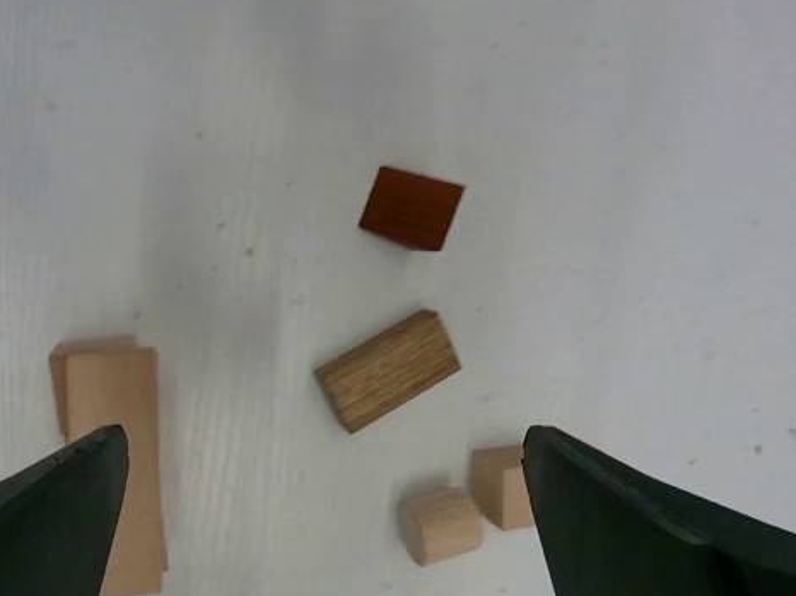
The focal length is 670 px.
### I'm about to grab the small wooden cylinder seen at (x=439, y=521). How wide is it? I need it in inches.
1.4

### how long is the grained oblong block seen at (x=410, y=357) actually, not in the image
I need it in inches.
2.3

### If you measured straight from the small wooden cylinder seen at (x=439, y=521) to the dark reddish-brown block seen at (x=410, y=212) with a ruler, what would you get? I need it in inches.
5.3

